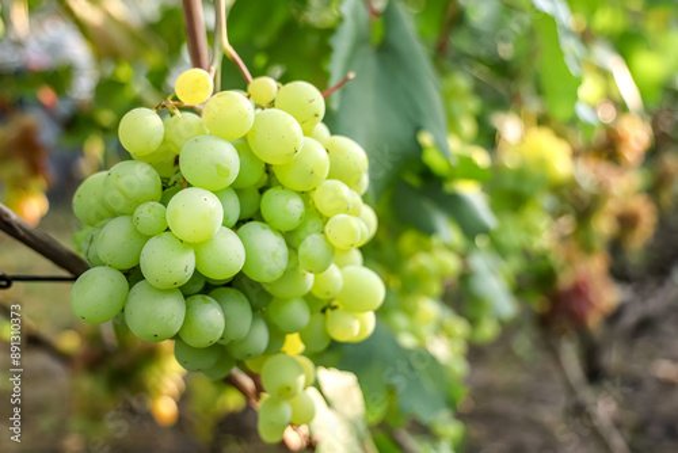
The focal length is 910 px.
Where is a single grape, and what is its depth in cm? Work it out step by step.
Location: (155, 312)
Endpoints: (126, 303), (182, 322)
Apparent size = √((182 − 126)² + (322 − 303)²) = 59 px
True size ≈ 1.9 cm
Distance = focal length × true size / apparent size = 910 × 1.9 / 59 = 29.3 cm
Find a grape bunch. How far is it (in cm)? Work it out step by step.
Location: (233, 235)
Endpoints: (176, 80), (312, 414)
Apparent size = √((312 − 176)² + (414 − 80)²) = 361 px
True size ≈ 12.7 cm
Distance = focal length × true size / apparent size = 910 × 12.7 / 361 = 32.0 cm
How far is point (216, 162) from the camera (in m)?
0.30
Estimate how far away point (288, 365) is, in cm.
35.0
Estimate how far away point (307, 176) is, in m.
0.33
